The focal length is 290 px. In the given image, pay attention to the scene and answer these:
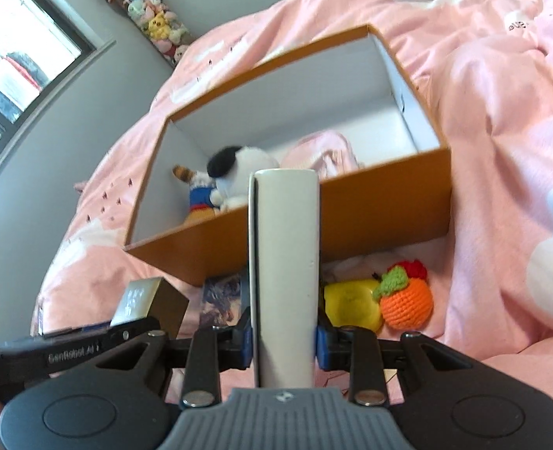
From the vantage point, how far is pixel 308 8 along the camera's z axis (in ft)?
1.512

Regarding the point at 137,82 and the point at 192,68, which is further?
the point at 137,82

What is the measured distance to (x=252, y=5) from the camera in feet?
5.293

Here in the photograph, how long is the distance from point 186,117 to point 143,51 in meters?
1.922

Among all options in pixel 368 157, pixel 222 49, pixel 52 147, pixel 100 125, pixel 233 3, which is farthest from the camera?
pixel 233 3

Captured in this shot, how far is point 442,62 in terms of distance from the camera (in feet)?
0.790

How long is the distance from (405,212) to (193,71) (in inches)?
32.93

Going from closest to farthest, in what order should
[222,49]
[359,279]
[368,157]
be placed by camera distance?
[359,279] → [368,157] → [222,49]

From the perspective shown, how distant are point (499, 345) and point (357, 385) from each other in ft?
0.496

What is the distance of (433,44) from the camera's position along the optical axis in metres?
0.338

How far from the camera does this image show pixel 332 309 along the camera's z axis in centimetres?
23.5

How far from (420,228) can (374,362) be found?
179mm

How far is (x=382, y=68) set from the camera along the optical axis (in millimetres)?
302

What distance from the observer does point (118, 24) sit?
1.480m

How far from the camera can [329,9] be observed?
445 millimetres

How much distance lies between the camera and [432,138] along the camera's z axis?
182 mm

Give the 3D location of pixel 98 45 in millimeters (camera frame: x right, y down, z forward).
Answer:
(-1191, -1222, 1406)

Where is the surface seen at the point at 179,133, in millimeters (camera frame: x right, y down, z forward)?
(-137, -131, 387)

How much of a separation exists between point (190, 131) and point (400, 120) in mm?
283

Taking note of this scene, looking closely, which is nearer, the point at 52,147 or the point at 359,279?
the point at 359,279

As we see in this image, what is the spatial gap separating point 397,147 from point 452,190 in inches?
5.29

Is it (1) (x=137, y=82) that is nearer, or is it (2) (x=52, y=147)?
(2) (x=52, y=147)

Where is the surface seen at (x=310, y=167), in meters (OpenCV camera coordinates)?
(0.030, -0.052, 0.263)
